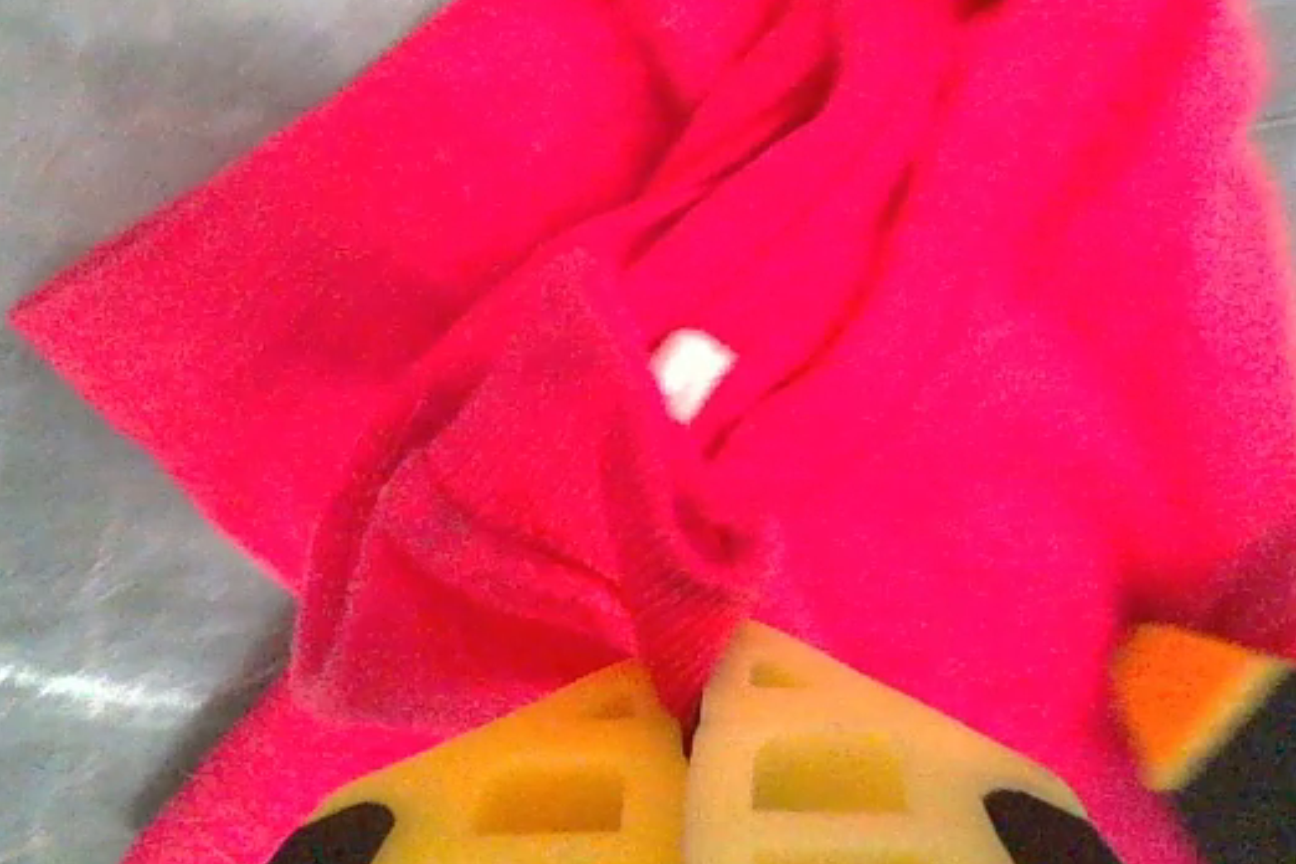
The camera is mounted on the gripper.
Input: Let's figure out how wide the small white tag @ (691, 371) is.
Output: 0.5 inches
